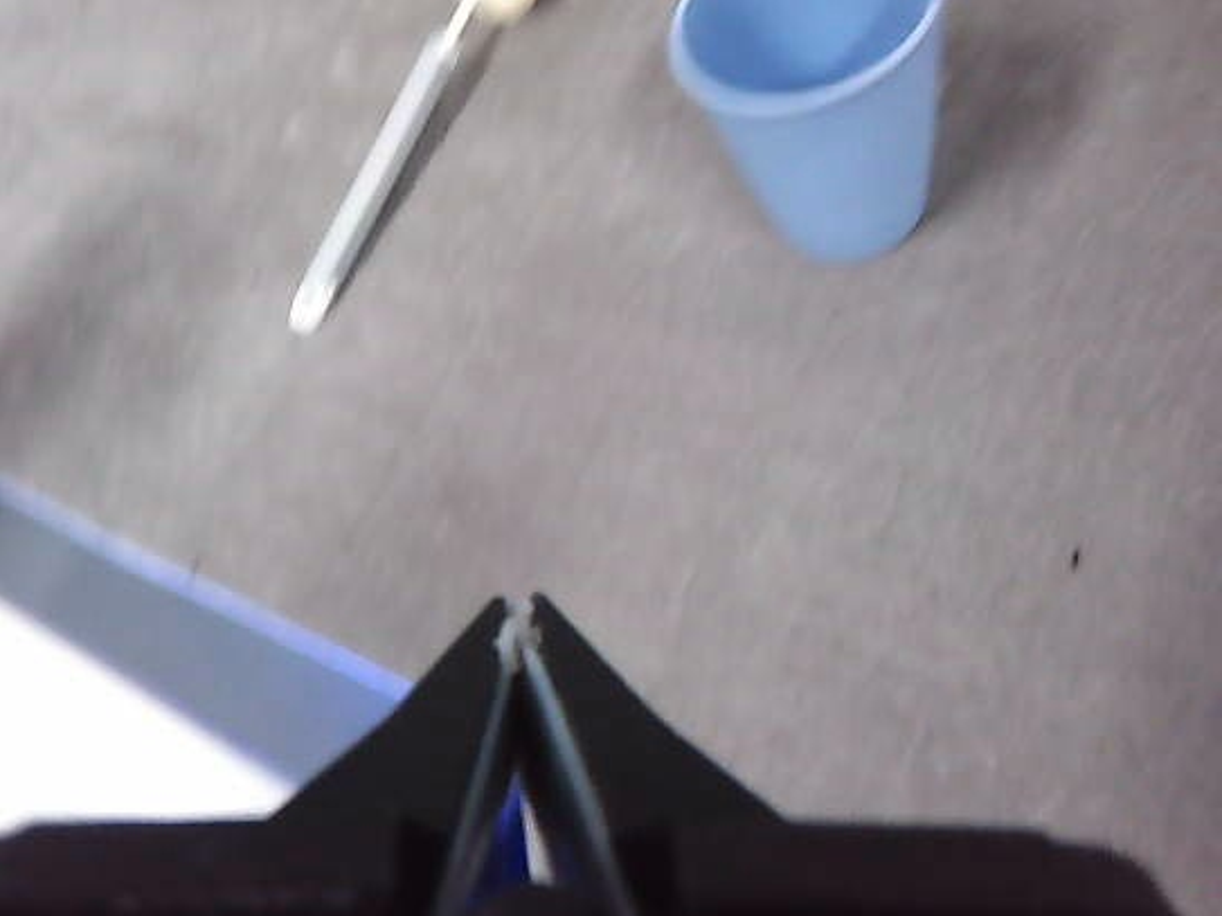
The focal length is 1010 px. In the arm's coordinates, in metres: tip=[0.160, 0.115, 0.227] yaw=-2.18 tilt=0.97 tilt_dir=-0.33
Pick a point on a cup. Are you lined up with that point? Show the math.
Cup: at (804, 41)
Spot straight below the gripper: (778, 865)
Offset right in the picture ≈ 0.052 m
Offset up in the picture ≈ 0.259 m
Picture right, in the arm's axes = (cos(yaw), sin(yaw)) = (cos(-2.18), sin(-2.18)) = (-0.572, -0.820)
Picture up, in the arm's axes = (-sin(yaw), cos(yaw)) = (0.820, -0.572)
Move = offset right × picture right + offset up × picture up = 0.052 × (-0.572, -0.820) + 0.259 × (0.820, -0.572) = (0.183, -0.191) m
Goal = tip + move = (0.160, 0.115) + (0.183, -0.191) = (0.343, -0.076) m
Length of the move = √(0.183² + (-0.191)²) = 0.265 m
Lined up (within 0.02 m)? 0.265 ≥ 0.02, so no
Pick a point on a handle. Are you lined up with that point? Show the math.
Handle: at (428, 75)
Spot straight below the gripper: (778, 865)
Offset right in the picture ≈ -0.125 m
Offset up in the picture ≈ 0.374 m
Picture right, in the arm's axes = (cos(yaw), sin(yaw)) = (cos(-2.18), sin(-2.18)) = (-0.572, -0.820)
Picture up, in the arm's axes = (-sin(yaw), cos(yaw)) = (0.820, -0.572)
Move = offset right × picture right + offset up × picture up = -0.125 × (-0.572, -0.820) + 0.374 × (0.820, -0.572) = (0.378, -0.111) m
Goal = tip + move = (0.160, 0.115) + (0.378, -0.111) = (0.538, 0.004) m
Length of the move = √(0.378² + (-0.111)²) = 0.394 m
Lined up (within 0.02 m)? 0.394 ≥ 0.02, so no
